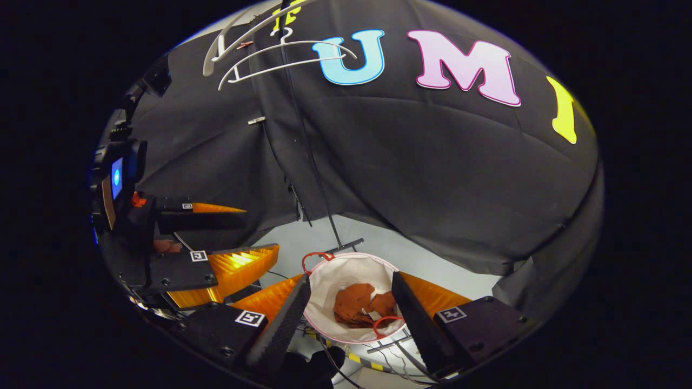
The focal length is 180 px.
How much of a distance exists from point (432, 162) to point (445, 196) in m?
0.182

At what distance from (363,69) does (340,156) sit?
472 millimetres

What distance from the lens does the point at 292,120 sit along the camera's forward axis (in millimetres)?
798

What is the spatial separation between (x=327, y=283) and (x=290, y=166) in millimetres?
789

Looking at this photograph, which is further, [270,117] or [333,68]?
[270,117]

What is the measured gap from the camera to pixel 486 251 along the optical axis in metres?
0.653

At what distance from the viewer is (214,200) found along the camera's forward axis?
2.620 ft

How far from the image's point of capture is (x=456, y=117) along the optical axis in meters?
0.404

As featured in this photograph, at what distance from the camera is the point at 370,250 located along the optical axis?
100.4 centimetres

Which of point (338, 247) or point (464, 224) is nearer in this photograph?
point (464, 224)

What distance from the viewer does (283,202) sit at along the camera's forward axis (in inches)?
46.13

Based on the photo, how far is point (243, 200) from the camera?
95.1 centimetres

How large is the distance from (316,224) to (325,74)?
3.467ft

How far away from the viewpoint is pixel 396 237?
1.023 metres

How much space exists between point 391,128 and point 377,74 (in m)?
0.240

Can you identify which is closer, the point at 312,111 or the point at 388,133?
the point at 388,133

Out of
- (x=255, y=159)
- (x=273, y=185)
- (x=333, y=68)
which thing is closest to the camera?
(x=333, y=68)

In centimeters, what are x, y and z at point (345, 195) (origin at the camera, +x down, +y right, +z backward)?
(-2.4, -1.3, -103.3)

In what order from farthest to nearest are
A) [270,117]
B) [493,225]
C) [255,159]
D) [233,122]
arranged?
[255,159], [270,117], [233,122], [493,225]

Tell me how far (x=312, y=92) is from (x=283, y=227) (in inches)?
42.48

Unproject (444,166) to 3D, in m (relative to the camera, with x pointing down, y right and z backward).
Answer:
(-0.135, 0.354, -0.548)

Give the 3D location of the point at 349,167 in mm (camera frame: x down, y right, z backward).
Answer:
(-174, 11, -822)

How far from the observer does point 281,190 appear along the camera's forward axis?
1.130 metres
